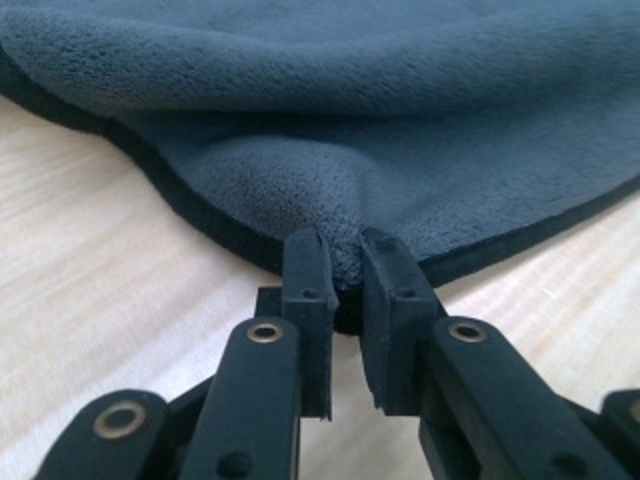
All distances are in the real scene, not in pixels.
The direct distance between the spot at pixel 183,63 and the spot at pixel 537,283 works out to 12.5cm.
The spot at pixel 539,35 sits 15.0cm from the camera.
From where the picture was taken, the spot at pixel 537,283 is about 13.8cm away.
Measured point to point, the spot at pixel 139,251 and the spot at pixel 469,149 are 11.4cm apart.
The camera sees the spot at pixel 139,251 at a depth of 13.8cm.
